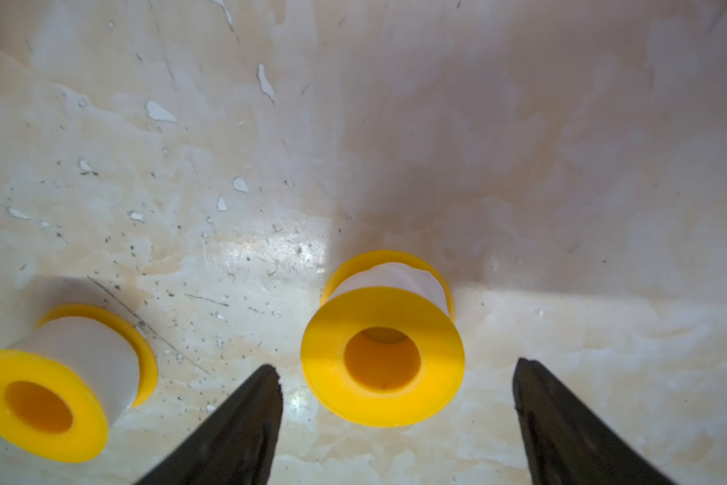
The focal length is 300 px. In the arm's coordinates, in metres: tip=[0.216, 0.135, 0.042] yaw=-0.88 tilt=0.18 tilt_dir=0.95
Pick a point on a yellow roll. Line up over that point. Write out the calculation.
Yellow roll: at (383, 351)
Where the gripper would land: (405, 311)
Offset right in the image ≈ -0.008 m
Offset up in the image ≈ -0.009 m
Image right, in the arm's axes = (cos(yaw), sin(yaw)) = (cos(-0.88), sin(-0.88)) = (0.637, -0.771)
Image up, in the arm's axes = (-sin(yaw), cos(yaw)) = (0.771, 0.637)
Move = offset right * image right + offset up * image up = -0.008 * (0.637, -0.771) + (-0.009) * (0.771, 0.637) = (-0.012, 0.000) m
Target = tip + move = (0.216, 0.135) + (-0.012, 0.000) = (0.204, 0.135) m
Distance to move = sqrt((-0.012)^2 + 0.000^2) = 0.012 m
Lined up already (within 0.02 m)? 0.012 < 0.02, so yes
